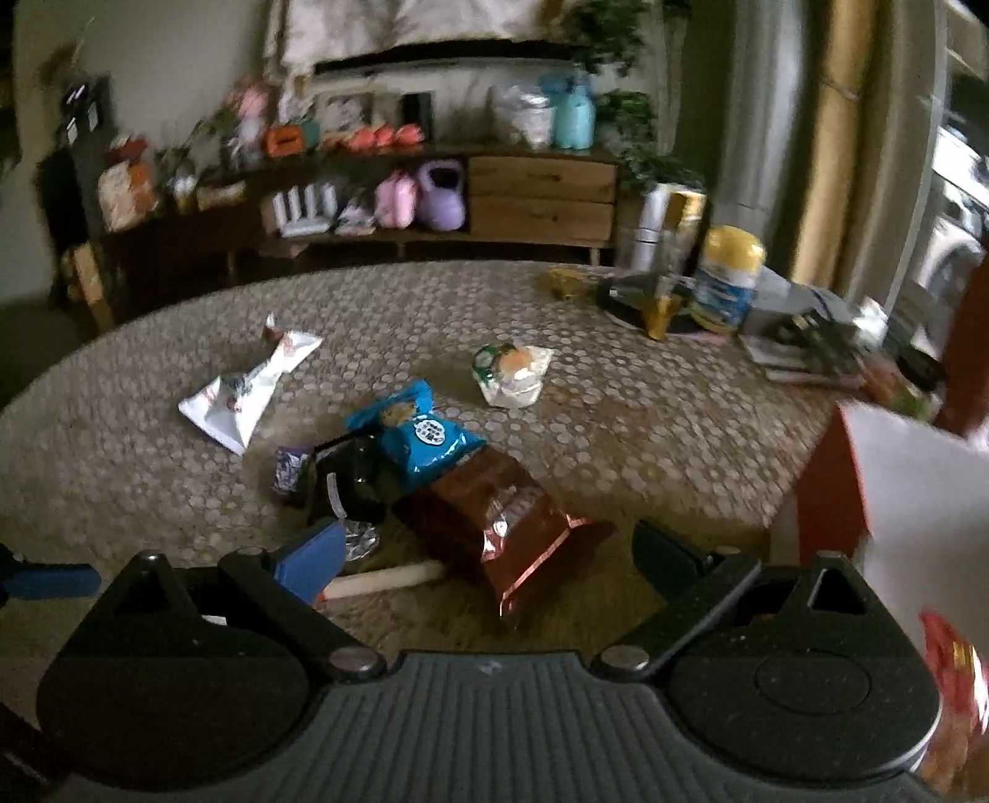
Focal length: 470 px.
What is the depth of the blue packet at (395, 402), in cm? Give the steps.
Physical size ≈ 6.1 cm
Edges: (351, 413), (432, 394)
Size in pixels = sqrt((432 - 351)^2 + (413 - 394)^2) = 83 px
Depth = focal length * physical size / size in pixels = 470 * 6.1 / 83 = 34.5 cm
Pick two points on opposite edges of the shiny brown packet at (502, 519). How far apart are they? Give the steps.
Physical size ≈ 6.5 cm
Edges: (458, 570), (536, 481)
Size in pixels = sqrt((536 - 458)^2 + (570 - 481)^2) = 118 px
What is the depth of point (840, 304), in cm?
43.3
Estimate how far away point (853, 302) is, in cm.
115.7
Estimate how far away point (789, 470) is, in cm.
30.5
